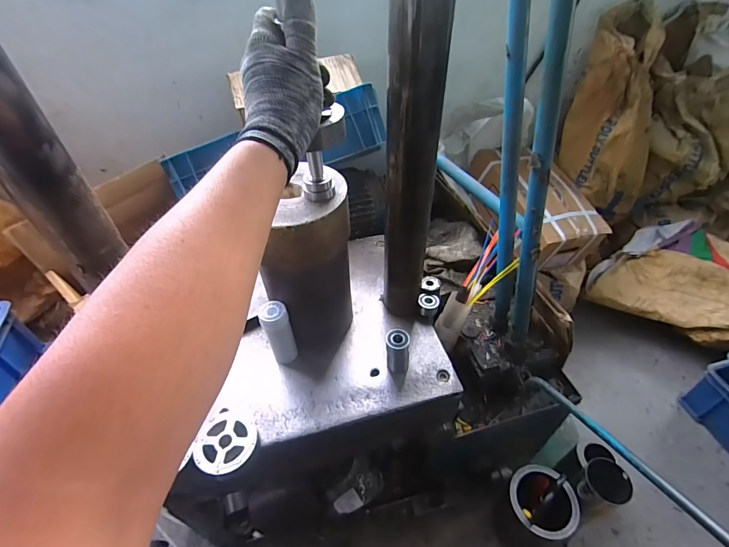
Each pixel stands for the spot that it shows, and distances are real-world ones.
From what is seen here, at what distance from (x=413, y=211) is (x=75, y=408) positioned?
0.424 metres

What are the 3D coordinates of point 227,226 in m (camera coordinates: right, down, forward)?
(-0.093, -0.032, 0.252)

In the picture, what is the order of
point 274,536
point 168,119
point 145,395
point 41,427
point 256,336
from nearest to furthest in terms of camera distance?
point 41,427, point 145,395, point 256,336, point 274,536, point 168,119

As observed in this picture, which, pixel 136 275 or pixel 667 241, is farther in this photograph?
pixel 667 241

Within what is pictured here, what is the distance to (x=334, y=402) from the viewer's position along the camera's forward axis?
540 millimetres

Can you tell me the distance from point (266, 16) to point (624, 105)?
3.596 feet

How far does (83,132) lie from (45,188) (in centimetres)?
69.3

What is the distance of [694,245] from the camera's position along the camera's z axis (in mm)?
1154

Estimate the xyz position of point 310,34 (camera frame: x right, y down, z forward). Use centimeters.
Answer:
(-4.7, -20.5, 32.0)

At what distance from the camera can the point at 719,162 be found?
112.8 cm

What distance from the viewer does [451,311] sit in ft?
2.273

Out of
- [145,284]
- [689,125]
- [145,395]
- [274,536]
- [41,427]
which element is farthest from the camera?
[689,125]

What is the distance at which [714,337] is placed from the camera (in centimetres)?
103.6

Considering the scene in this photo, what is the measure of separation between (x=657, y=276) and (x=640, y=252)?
0.323 feet

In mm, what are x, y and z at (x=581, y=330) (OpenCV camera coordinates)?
(676, 179, 1165)

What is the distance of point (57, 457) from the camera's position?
0.518 ft

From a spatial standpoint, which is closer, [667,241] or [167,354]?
[167,354]

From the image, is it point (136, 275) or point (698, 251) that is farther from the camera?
point (698, 251)

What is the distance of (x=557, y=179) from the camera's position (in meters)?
1.071

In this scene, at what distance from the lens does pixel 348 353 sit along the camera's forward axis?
1.983 ft

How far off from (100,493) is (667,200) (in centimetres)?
157.7

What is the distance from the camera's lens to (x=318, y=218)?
1.429 feet

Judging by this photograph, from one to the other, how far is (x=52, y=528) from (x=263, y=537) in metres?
0.788
